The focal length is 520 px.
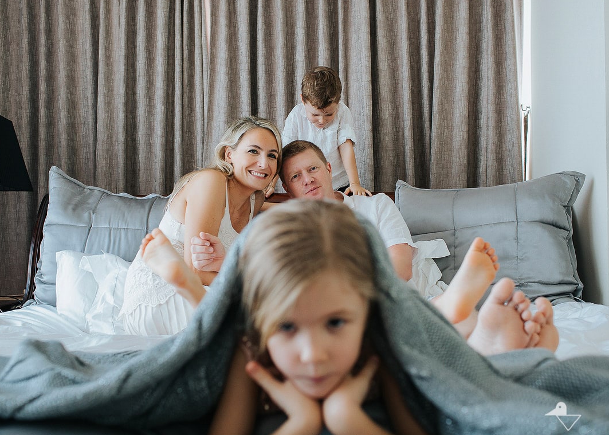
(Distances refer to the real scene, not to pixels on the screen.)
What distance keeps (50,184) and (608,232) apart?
228 cm

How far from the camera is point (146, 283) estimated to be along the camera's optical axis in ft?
5.15

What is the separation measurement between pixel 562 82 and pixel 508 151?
47 cm

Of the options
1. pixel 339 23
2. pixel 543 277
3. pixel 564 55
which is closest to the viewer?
pixel 543 277

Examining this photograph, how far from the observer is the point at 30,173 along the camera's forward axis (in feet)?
9.32

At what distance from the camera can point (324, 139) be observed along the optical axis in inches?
98.0

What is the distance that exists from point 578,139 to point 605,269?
0.57m

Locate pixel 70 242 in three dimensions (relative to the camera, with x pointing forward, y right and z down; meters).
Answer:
(2.13, -0.94, 0.10)

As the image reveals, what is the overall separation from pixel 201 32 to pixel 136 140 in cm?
69

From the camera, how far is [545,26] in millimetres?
2554

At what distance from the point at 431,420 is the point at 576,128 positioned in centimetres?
196

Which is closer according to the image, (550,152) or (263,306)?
(263,306)

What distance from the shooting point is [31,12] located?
2.88 meters

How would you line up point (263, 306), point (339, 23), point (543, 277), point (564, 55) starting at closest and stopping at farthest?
point (263, 306), point (543, 277), point (564, 55), point (339, 23)

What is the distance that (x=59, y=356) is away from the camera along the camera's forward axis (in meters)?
0.75

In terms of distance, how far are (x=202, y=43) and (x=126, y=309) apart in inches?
70.2

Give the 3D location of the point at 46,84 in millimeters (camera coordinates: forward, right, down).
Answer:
(2860, -1394, -719)

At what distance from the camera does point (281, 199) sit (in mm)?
2316

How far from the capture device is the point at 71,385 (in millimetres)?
656

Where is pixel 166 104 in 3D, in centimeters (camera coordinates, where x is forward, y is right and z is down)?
(287, -75, -62)

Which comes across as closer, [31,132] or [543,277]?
[543,277]

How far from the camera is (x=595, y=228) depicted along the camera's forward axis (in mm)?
2045

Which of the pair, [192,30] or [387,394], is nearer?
[387,394]
